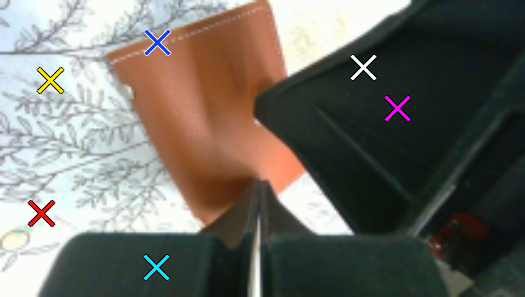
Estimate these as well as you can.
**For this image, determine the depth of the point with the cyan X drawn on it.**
3.1 cm from the camera.

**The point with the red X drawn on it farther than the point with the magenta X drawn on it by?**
Around 3.4 cm, I think.

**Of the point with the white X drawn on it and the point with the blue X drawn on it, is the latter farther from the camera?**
yes

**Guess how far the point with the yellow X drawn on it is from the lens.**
About 10.0 cm.

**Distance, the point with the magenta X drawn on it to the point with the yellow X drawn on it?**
It comes to 12.1 cm.

